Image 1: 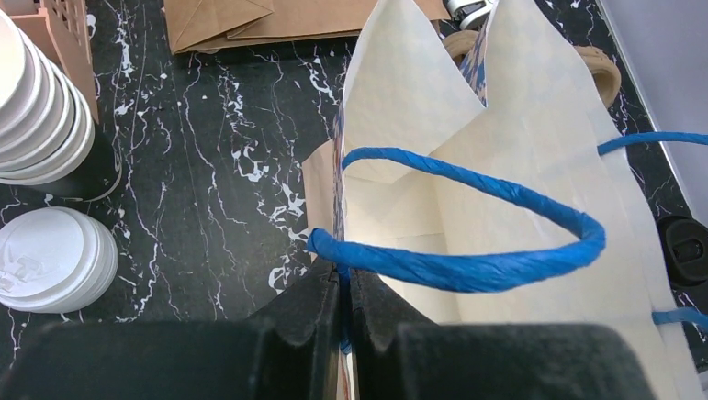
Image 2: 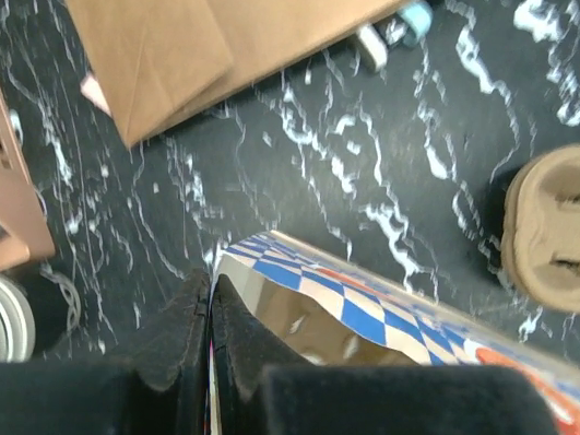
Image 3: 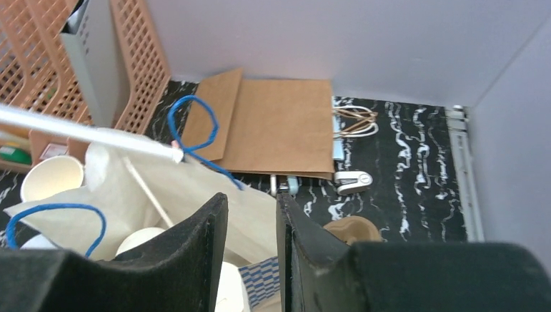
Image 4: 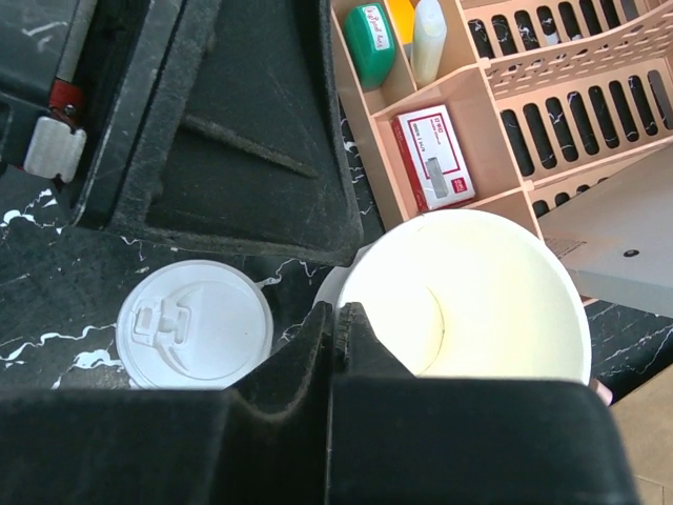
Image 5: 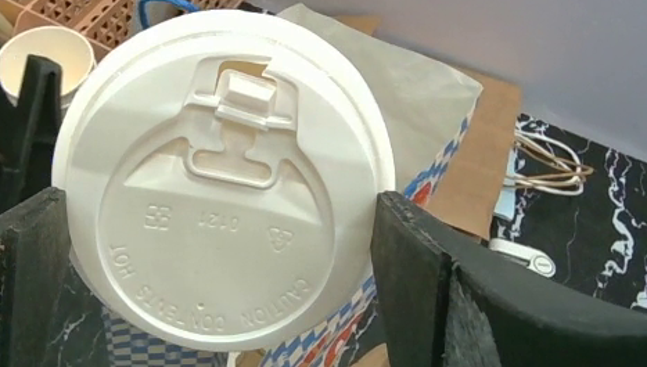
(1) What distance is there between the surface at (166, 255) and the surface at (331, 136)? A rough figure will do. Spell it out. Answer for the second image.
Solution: Seven inches.
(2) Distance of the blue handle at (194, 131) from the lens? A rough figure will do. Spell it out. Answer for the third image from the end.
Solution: Twenty-five inches.
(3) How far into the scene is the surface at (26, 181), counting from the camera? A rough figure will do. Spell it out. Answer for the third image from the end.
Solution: Seventeen inches.
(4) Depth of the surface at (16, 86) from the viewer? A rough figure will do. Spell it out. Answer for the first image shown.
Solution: Eight inches.
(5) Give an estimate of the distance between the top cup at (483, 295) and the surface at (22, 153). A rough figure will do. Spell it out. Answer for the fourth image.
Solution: Six inches.
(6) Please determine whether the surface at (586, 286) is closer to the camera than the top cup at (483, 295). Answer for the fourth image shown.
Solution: No.
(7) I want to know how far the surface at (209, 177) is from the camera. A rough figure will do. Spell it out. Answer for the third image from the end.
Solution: Thirteen inches.
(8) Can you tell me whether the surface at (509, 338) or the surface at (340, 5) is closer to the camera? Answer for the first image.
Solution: The surface at (509, 338).
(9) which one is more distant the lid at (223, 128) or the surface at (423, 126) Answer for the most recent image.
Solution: The surface at (423, 126).
